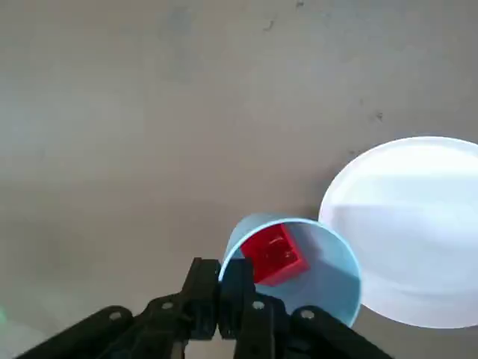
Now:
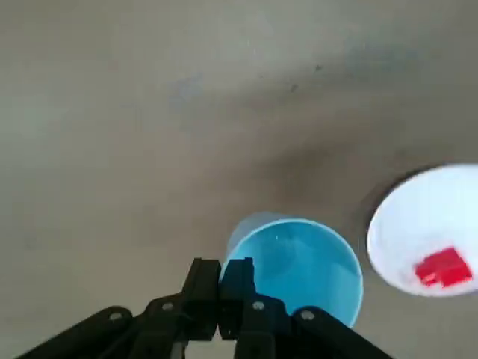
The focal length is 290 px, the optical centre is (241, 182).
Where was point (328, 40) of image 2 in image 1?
out of view
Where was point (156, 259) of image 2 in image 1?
[122, 190]
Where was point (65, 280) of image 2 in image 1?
[53, 192]
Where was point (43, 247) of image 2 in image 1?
[46, 154]
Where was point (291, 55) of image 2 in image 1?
out of view
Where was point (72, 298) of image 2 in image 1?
[55, 212]
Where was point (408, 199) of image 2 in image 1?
[380, 176]
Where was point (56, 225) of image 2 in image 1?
[58, 135]
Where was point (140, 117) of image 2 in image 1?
[137, 39]
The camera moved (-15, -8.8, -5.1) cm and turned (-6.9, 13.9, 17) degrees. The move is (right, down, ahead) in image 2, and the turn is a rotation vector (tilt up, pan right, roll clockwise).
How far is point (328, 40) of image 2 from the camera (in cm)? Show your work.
In image 1: out of view, so can't triangulate
Depth by eye ≈ 29.9 cm
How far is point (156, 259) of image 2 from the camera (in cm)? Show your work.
In image 1: (122, 190)
Lens distortion: small
Corrected for the turn = (122, 190) rotated by (6.9, -13.9, -17) degrees = (34, 205)
Parallax in x = 34 - 156 = -122 px
Pixels from centre = 34 - 241 = -207 px
Depth = (focal length · move right - pixels from centre · move ahead) / parallax = (290 · (-15) - (-207) · (-5.1)) / (-122) = (-4350 - 1055.7) / (-122) = -5405.7 / (-122) = 44.3 cm
